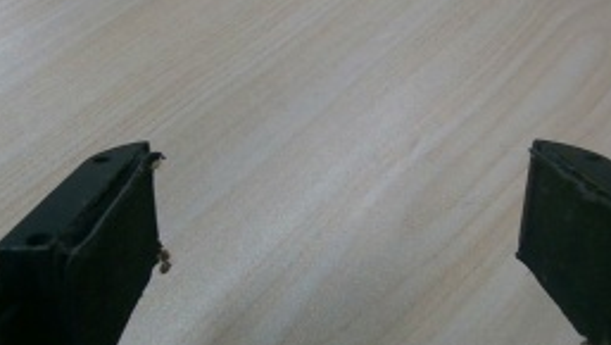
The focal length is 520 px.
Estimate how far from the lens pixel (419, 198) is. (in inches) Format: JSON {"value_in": 5.8}
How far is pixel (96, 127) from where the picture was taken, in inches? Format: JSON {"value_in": 6.2}
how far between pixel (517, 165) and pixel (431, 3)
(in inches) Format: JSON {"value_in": 2.7}
